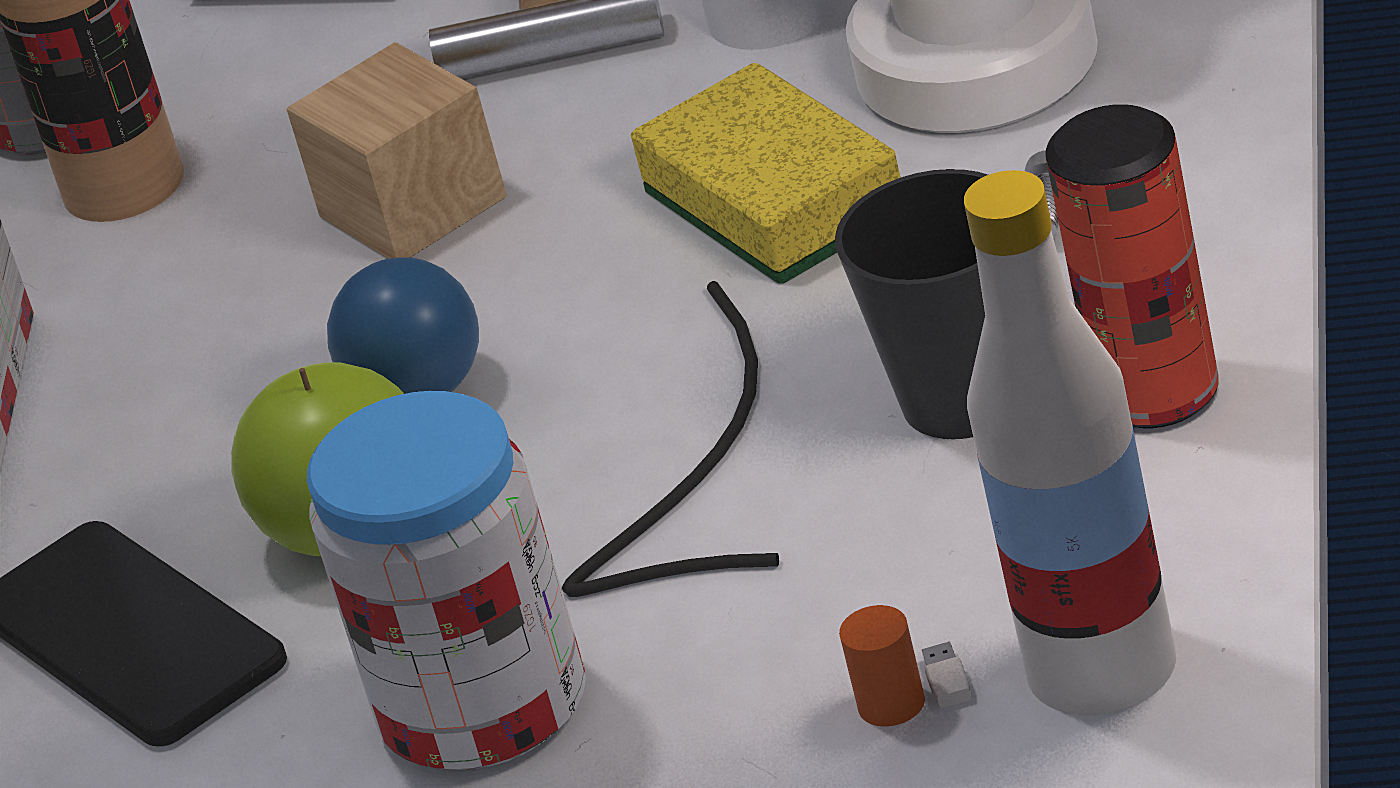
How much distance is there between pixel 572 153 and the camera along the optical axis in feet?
7.633

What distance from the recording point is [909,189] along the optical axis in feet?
6.872

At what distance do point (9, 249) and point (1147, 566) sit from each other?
630mm

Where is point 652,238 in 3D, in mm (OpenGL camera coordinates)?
(-22, 71, -2258)

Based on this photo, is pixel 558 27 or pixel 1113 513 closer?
pixel 1113 513

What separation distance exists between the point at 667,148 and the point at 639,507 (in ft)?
0.713

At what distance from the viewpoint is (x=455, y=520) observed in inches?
75.47

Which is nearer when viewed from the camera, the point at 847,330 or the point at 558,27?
the point at 847,330

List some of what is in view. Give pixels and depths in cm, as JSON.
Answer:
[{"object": "bottle", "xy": [1060, 470], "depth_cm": 186.7}, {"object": "ball", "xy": [405, 325], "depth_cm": 214.8}]

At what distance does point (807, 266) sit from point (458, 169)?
0.589 ft

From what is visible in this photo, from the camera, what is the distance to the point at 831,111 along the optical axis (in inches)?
88.49

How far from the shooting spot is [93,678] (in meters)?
2.074

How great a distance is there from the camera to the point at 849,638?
1.945 metres

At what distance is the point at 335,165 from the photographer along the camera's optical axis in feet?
7.476

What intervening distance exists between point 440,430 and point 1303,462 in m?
0.360

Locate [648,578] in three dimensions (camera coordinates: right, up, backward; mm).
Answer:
(-21, -76, -2061)

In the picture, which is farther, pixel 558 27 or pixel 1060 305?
pixel 558 27

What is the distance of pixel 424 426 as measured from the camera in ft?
6.405
